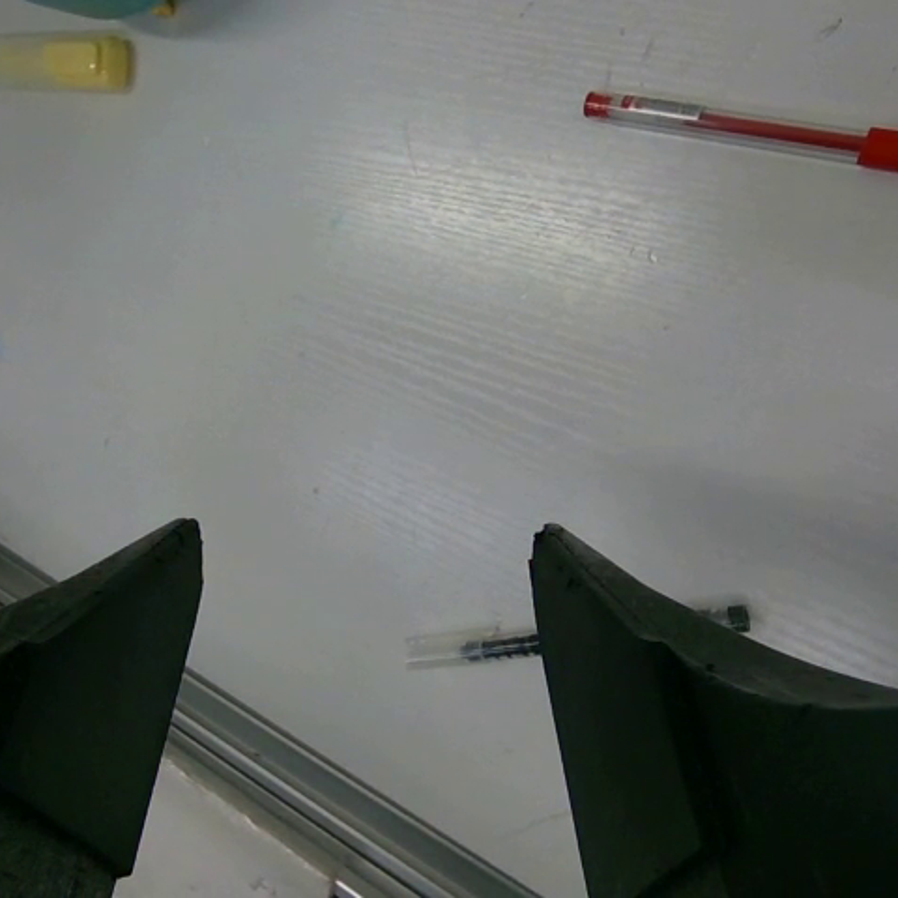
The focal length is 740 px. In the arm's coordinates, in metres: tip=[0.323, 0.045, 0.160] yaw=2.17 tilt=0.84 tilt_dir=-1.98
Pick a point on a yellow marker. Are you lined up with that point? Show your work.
Yellow marker: pixel (79, 60)
Where the gripper would land if lowered straight down: (579, 433)
Error right in the picture ≈ -0.246 m
Error up in the picture ≈ 0.162 m
Picture right, in the arm's axes = (cos(yaw), sin(yaw)) = (cos(2.17), sin(2.17)) = (-0.564, 0.826)
Picture up, in the arm's axes = (-sin(yaw), cos(yaw)) = (-0.826, -0.564)
Move = error right × picture right + error up × picture up = -0.246 × (-0.564, 0.826) + 0.162 × (-0.826, -0.564) = (0.005, -0.295) m
Target = tip + move = (0.323, 0.045) + (0.005, -0.295) = (0.328, -0.250) m
Distance to move = √(0.005² + (-0.295)²) = 0.295 m
Lined up (within 0.02 m)? 0.295 ≥ 0.02, so no
